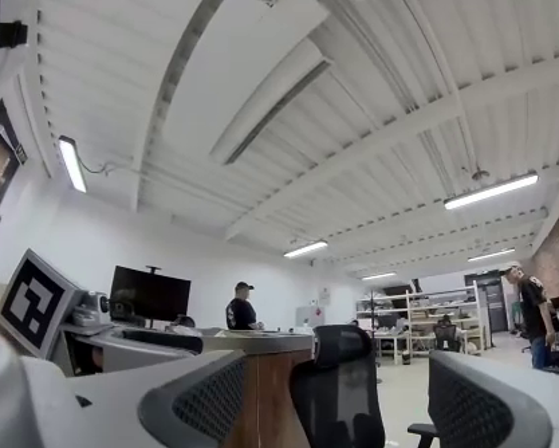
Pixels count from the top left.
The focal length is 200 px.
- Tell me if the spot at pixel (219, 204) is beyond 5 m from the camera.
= No.
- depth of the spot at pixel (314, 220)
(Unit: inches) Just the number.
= 144.2
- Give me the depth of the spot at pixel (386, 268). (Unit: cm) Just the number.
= 548.9
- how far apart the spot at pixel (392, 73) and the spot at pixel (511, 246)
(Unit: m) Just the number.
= 5.452
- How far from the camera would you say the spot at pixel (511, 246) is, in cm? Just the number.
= 292.2
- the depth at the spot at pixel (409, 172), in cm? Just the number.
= 215.7
